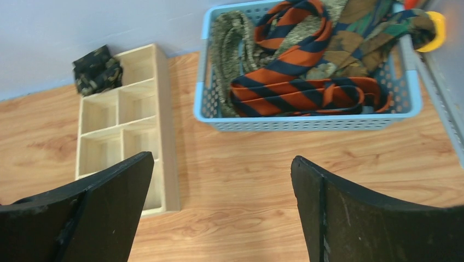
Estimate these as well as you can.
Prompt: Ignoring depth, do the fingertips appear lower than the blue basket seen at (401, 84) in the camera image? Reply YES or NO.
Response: YES

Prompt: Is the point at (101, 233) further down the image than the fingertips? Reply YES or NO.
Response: YES

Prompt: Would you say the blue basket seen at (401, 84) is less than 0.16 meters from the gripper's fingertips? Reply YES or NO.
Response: NO

